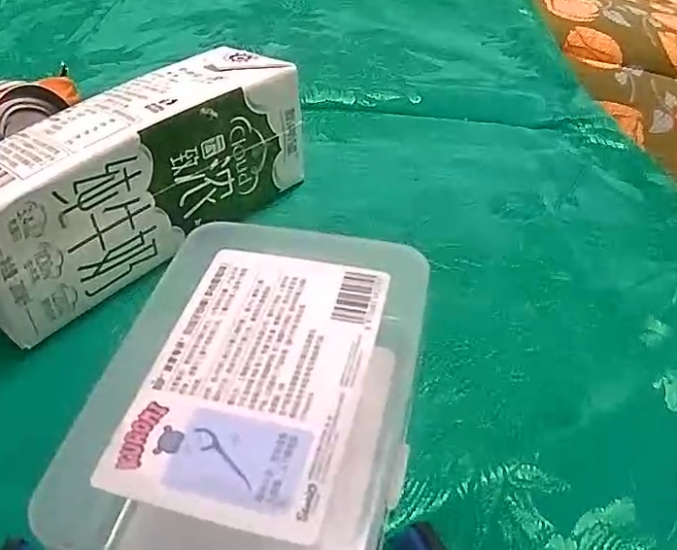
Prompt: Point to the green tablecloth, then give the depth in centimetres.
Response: (505,197), 21.0 centimeters

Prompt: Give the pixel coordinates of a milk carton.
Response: (117,188)

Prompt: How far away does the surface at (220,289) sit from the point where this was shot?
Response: 12.6 centimeters

